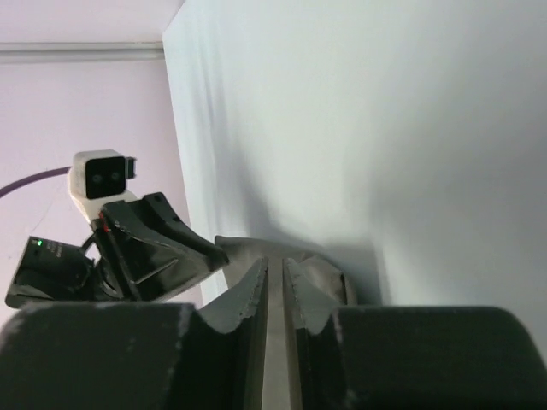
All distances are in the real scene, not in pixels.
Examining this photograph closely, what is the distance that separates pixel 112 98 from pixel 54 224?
29.0 centimetres

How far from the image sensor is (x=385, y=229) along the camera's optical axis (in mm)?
179

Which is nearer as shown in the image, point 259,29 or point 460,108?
point 460,108

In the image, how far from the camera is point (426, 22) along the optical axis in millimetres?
132

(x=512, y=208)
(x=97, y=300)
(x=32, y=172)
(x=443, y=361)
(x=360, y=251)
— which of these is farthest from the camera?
(x=32, y=172)

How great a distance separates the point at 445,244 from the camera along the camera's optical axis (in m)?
0.146

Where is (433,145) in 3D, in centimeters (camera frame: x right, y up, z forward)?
(6.9, 2.7, 14.0)

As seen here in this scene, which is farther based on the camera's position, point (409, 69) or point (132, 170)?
point (132, 170)

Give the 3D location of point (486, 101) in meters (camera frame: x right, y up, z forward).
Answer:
(0.077, 0.039, 0.117)

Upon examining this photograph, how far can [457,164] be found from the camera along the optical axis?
0.132 metres

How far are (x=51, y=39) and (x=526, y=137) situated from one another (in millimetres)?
712

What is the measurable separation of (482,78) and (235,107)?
0.263 metres

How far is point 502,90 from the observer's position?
0.365ft

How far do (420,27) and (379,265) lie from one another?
0.398ft

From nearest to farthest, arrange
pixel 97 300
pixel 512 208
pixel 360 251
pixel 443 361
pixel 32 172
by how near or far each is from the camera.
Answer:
pixel 443 361 → pixel 512 208 → pixel 360 251 → pixel 97 300 → pixel 32 172

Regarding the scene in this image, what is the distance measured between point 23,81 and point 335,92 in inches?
26.14

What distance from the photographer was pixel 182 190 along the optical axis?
78.2 cm

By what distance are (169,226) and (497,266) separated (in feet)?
0.834

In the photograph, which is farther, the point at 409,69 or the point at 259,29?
the point at 259,29

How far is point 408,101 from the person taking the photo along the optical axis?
0.148 meters

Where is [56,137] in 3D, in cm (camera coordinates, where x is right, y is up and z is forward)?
(-43.2, 14.2, 64.6)

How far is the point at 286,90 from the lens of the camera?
9.60 inches

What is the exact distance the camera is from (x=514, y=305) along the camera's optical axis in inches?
4.81
